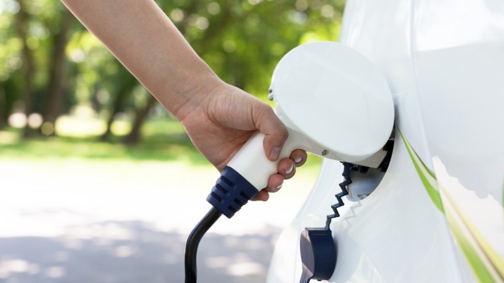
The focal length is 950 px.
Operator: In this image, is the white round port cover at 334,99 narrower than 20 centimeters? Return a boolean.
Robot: True
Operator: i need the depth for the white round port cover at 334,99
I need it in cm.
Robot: 88.1
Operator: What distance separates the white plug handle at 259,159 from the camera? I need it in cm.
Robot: 100.2
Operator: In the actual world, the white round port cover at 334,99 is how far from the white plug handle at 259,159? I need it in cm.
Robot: 15.1
